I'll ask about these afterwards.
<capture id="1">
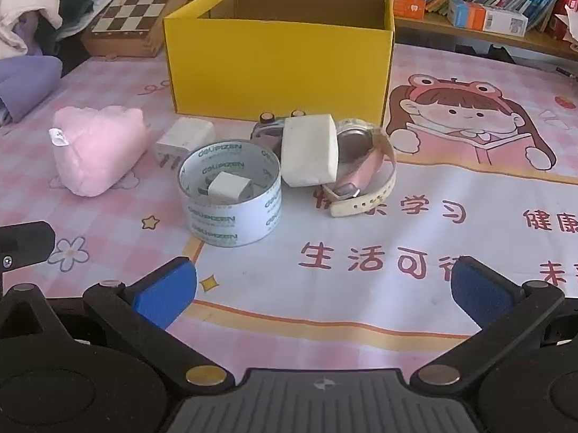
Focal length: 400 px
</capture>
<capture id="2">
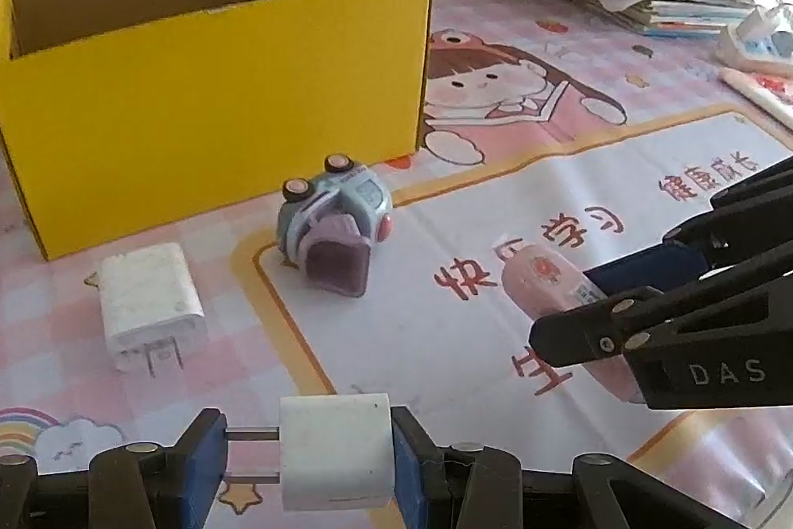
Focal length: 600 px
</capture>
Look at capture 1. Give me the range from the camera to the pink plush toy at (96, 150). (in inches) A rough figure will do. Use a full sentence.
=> Along the camera's viewing axis, the pink plush toy at (96, 150) is 12 inches out.
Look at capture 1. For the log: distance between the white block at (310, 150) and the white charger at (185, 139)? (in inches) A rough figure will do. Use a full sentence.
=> The white block at (310, 150) and the white charger at (185, 139) sit about 5 inches from each other.
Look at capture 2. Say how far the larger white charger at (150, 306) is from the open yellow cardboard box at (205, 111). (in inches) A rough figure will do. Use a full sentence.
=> The 3D distance between the larger white charger at (150, 306) and the open yellow cardboard box at (205, 111) comes to 4 inches.
